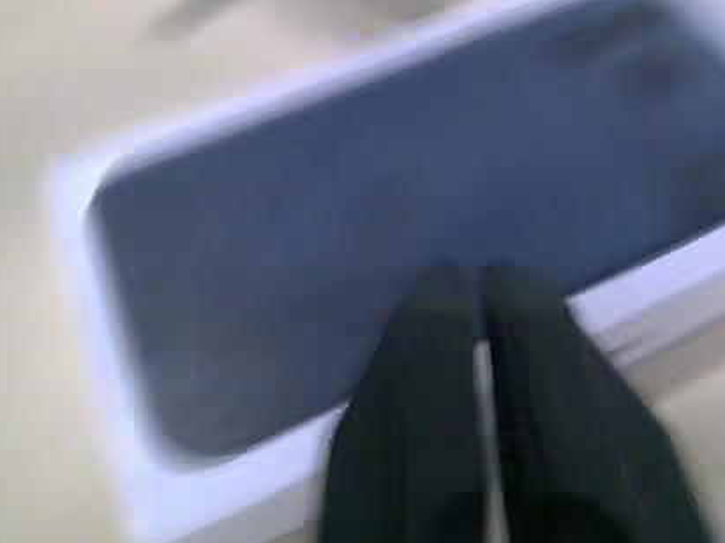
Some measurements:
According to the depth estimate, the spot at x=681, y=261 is 11.9 centimetres from the camera.
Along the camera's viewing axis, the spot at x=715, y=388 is 13.4 centimetres out.
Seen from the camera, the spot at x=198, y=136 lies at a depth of 14.7 centimetres.
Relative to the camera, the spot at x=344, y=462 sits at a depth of 6.5 centimetres.
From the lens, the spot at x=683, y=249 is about 12.0 centimetres away.
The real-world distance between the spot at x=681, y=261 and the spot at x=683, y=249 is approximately 0.3 centimetres.
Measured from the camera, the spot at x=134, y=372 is 11.8 centimetres away.
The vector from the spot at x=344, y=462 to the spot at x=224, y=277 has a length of 6.7 centimetres.
